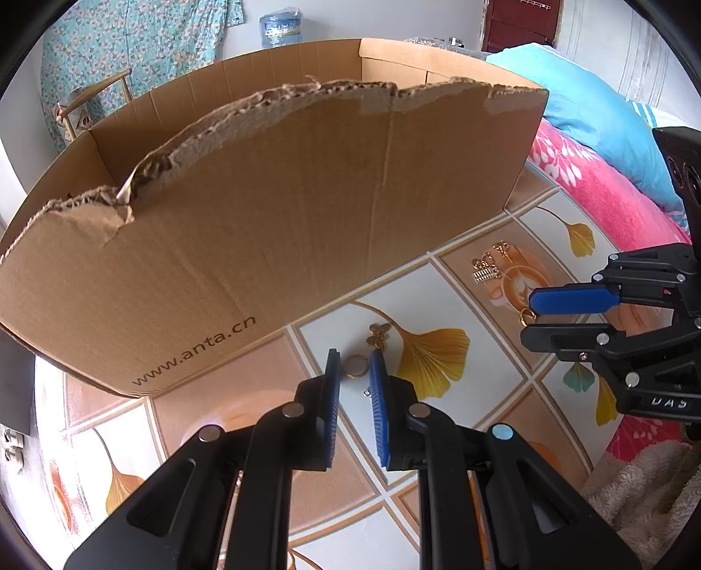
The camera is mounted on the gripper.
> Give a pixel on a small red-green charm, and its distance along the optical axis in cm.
Not in this picture
> How far does the camera sit from the spot at x=310, y=335? I need it in cm.
13.3 cm
> Q: distance between the spot at x=298, y=514 and the round charm at pixel x=354, y=365? I need it in cm.
7.6 cm
> Where in the image can you see the gold butterfly charm?
x=379, y=334
